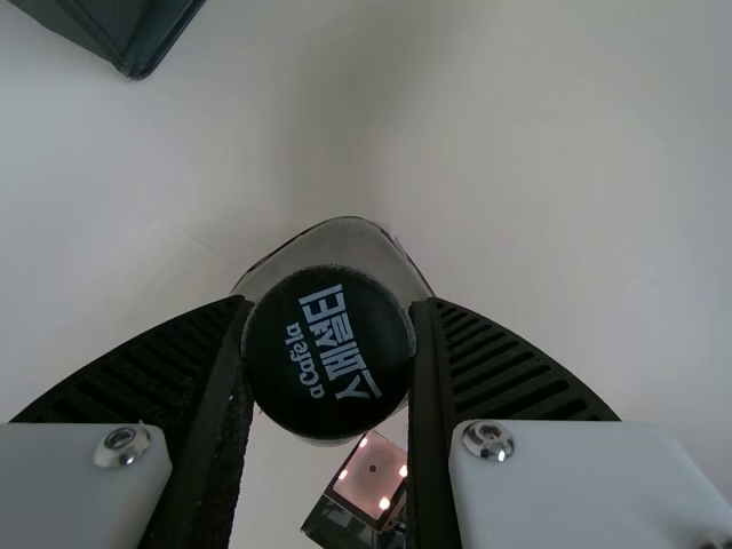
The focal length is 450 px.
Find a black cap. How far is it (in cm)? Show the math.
Location: (328, 337)
Opposite edges: (267, 414), (389, 293)
Size in the image = sqrt((389 - 267)^2 + (414 - 293)^2) = 172 px
True size ≈ 4.0 cm
Distance = focal length * true size / size in the image = 450 * 4.0 / 172 = 10.5 cm
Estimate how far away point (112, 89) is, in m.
0.282
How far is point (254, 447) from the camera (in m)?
0.258
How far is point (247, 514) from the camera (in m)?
0.254
